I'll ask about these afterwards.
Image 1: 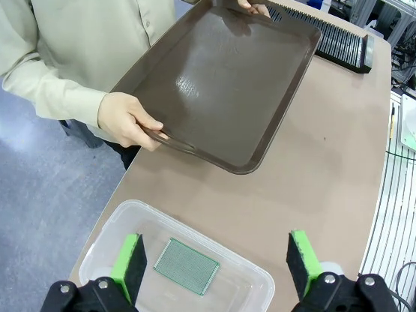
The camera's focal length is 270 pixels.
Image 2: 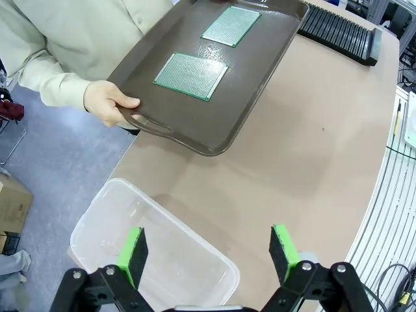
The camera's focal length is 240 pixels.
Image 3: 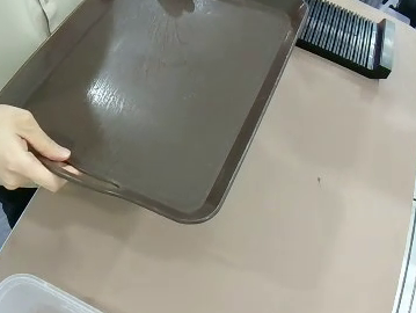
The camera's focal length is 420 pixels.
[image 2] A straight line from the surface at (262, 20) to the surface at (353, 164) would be 0.392 m long.
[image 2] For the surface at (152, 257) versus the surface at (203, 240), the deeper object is the surface at (152, 257).
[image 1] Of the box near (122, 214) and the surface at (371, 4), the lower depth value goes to the box near (122, 214).
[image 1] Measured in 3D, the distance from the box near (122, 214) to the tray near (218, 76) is 0.323 m.
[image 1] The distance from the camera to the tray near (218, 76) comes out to 0.513 m.
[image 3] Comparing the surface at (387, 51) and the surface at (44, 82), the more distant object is the surface at (387, 51).
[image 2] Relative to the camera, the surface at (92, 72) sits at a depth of 0.501 m.
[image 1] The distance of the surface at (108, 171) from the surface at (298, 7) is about 1.326 m.
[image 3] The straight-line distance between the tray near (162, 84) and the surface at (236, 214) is 0.241 m.
